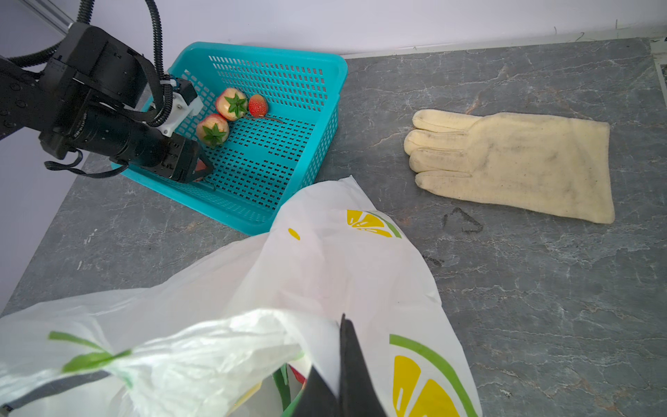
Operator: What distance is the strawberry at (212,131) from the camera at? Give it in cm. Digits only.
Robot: 43.9
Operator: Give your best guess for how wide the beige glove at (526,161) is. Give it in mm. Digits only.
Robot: 130
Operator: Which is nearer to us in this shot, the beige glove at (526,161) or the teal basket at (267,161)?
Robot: beige glove
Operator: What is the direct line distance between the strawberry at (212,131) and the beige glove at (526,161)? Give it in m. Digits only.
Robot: 0.510
